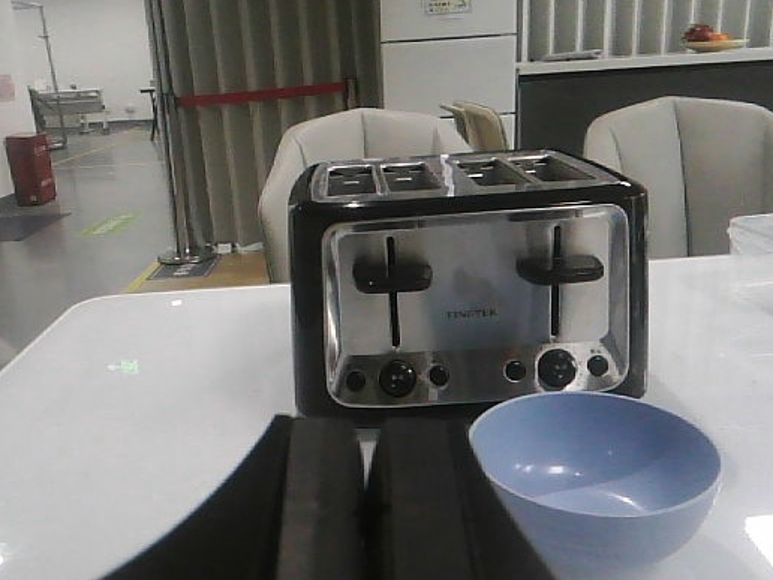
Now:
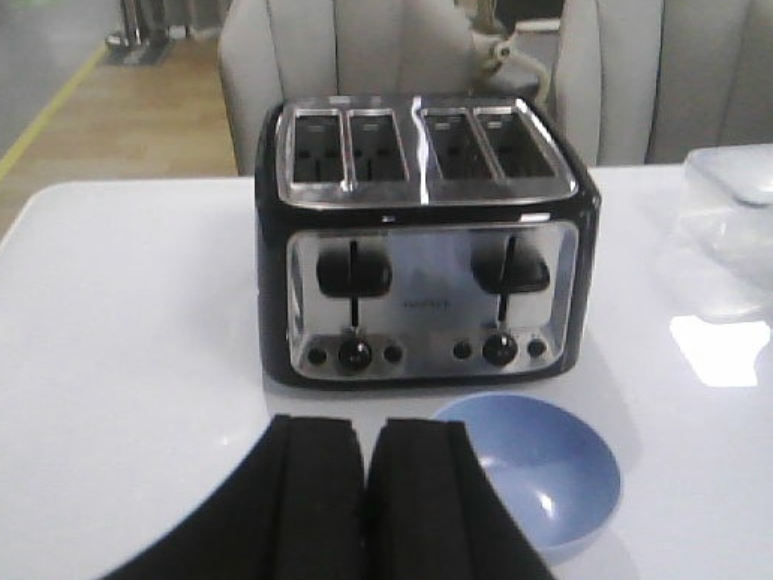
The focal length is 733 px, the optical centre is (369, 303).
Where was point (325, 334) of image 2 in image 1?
[364, 355]
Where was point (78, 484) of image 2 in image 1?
[87, 520]
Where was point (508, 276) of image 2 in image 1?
[557, 267]
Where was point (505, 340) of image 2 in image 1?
[562, 357]
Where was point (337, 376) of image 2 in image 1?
[378, 404]
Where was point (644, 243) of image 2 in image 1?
[701, 309]
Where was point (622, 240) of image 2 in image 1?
[676, 308]
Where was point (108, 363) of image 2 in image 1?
[132, 420]
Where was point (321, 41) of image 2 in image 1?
hidden
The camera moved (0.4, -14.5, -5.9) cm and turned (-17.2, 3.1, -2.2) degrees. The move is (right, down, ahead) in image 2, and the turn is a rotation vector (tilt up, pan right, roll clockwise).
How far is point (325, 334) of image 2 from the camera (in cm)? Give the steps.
Same point in image 1: (364, 355)
Lens distortion: small
Corrected for the turn = (364, 355) rotated by (17.2, -3.1, 2.2) degrees = (326, 131)
Disparity in y = 131 - 334 = -203 px
Pixels from centre = 131 - 303 = -172 px
Depth = (focal length * move down - pixels from centre * move ahead) / disparity = (733 * (-14.5) - (-172) * (-5.9)) / (-203) = (-10628.5 - 1014.8) / (-203) = -11643.3 / (-203) = 57.4 cm
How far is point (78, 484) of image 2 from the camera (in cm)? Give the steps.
Same point in image 1: (87, 520)
Lens distortion: small
Corrected for the turn = (87, 520) rotated by (17.2, -3.1, 2.2) degrees = (49, 285)
Disparity in y = 285 - 484 = -199 px
Pixels from centre = 285 - 303 = -18 px
Depth = (focal length * move down - pixels from centre * move ahead) / disparity = (733 * (-14.5) - (-18) * (-5.9)) / (-199) = (-10628.5 - 106.2) / (-199) = -10734.7 / (-199) = 53.9 cm
